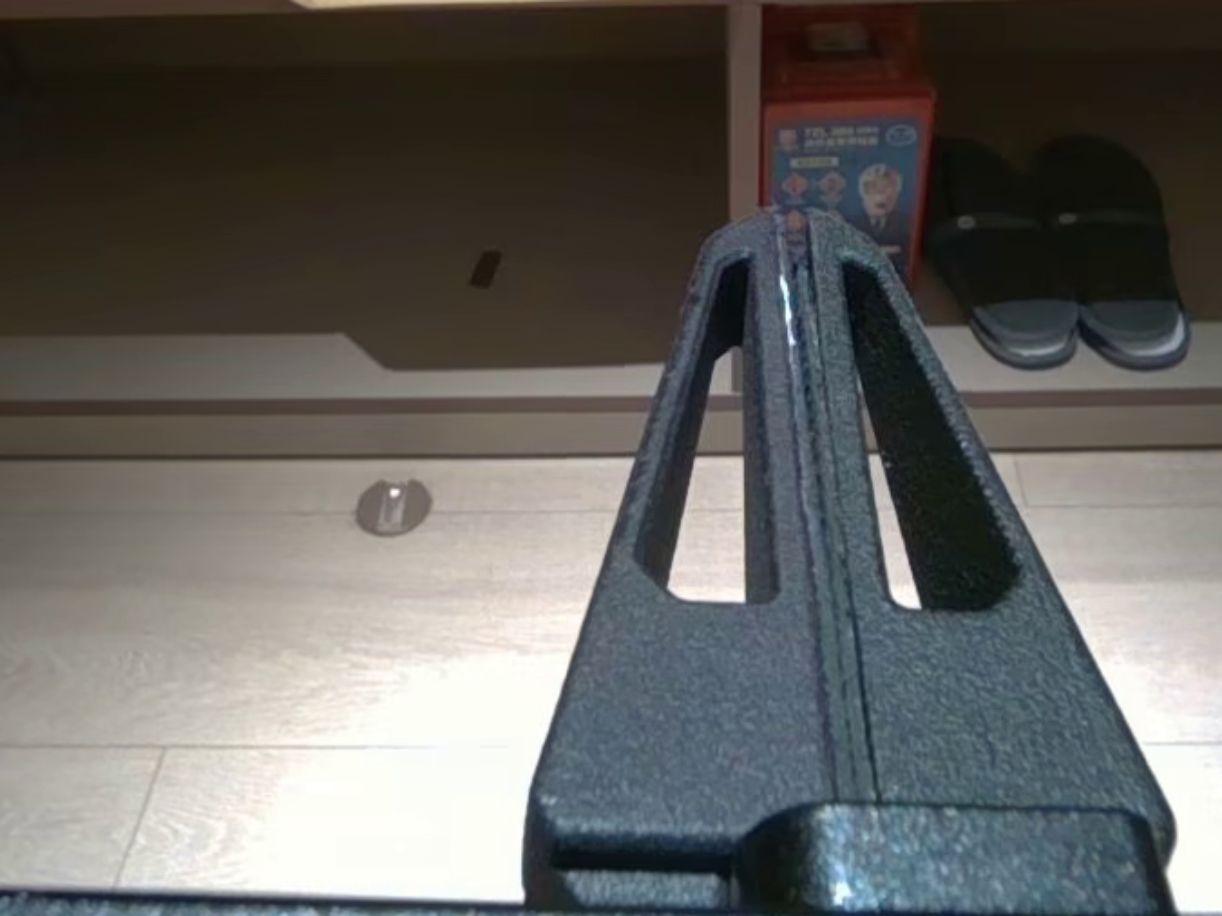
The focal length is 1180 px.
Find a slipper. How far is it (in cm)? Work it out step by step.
Position in the image: (983, 230)
Edge pixels: (940, 273), (1051, 233)
Apparent size = sqrt((1051 - 940)^2 + (273 - 233)^2) = 118 px
True size ≈ 10.0 cm
Distance from the camera = focal length * true size / apparent size = 1180 * 10.0 / 118 = 100.0 cm
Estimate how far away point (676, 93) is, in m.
1.203
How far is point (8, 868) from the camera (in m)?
0.729
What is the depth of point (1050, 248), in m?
0.987
